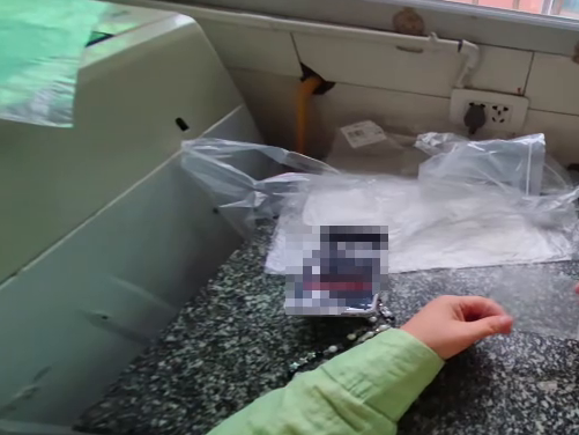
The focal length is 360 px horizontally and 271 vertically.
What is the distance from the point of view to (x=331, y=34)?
0.56 meters

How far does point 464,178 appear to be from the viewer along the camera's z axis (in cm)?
47.0

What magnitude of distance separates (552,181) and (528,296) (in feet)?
0.87

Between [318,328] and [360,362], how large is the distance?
11.4 cm

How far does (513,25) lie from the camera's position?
0.45 m

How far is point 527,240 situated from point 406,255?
0.519 ft

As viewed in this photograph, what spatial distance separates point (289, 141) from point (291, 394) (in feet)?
1.77

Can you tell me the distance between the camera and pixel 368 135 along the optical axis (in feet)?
2.04

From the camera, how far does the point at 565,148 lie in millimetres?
514

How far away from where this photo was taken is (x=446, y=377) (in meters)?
0.29

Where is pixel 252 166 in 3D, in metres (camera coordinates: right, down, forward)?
(-0.042, -0.091, 0.618)

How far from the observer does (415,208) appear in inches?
19.02

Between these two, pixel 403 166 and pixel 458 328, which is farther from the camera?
pixel 403 166

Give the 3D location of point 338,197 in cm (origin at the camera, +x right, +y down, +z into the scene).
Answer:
(5.8, -3.7, 53.2)

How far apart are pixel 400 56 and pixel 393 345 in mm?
651

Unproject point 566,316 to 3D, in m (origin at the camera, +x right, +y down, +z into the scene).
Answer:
(0.264, 0.133, 0.299)

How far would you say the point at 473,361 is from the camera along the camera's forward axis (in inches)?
11.60

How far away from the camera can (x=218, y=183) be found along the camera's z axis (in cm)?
54.4

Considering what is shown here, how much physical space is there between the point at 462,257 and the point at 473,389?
202 mm
